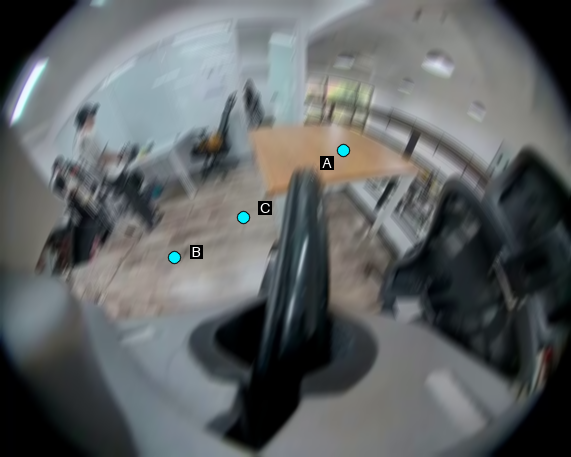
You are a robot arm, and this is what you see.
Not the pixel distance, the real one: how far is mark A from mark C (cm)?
114 centimeters

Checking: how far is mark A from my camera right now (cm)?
69 centimeters

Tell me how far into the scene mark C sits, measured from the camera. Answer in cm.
141 centimeters

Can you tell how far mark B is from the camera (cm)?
112 centimeters

